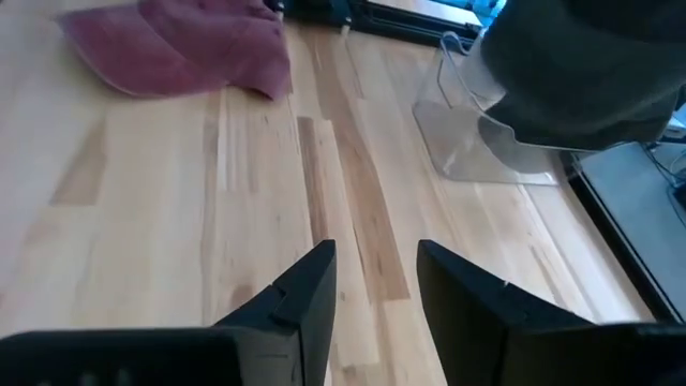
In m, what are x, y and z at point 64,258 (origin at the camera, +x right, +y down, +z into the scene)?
(-0.213, 0.048, 0.259)

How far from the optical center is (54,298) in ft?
0.80

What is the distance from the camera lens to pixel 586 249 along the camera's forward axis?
44.7 cm

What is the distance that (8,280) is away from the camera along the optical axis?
0.789 feet

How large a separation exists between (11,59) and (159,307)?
306mm

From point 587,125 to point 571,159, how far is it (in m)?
0.12

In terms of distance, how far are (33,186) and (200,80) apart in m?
0.19

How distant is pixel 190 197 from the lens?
319 millimetres

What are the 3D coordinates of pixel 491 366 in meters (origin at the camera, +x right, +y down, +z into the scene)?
(0.026, 0.032, 0.064)

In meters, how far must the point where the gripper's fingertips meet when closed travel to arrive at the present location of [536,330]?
0.06

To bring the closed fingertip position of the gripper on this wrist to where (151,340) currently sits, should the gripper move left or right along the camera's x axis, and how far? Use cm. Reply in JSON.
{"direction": "left", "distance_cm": 3.0}

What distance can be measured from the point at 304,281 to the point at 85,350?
44 millimetres

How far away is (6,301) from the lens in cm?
23.3

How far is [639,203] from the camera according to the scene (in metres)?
0.54

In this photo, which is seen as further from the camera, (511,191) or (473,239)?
(511,191)

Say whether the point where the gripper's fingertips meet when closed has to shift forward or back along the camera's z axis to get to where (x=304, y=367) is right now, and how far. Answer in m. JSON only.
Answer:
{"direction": "back", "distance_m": 0.048}

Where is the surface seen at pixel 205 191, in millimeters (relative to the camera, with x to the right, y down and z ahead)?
(-135, -3, 327)

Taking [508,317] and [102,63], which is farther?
[102,63]

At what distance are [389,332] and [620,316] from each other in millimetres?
293

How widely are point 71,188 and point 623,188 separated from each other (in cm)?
72.6

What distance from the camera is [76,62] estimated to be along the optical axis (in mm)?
367

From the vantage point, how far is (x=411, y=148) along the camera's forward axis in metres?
0.46

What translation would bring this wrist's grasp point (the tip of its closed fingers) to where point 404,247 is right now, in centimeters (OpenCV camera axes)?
(4.8, 3.6, 25.2)

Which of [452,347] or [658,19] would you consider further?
[658,19]

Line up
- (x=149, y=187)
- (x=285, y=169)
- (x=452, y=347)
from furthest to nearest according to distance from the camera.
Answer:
(x=285, y=169) → (x=149, y=187) → (x=452, y=347)

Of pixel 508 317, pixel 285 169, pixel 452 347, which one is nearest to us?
pixel 508 317

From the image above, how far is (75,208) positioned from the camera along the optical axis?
0.28 m
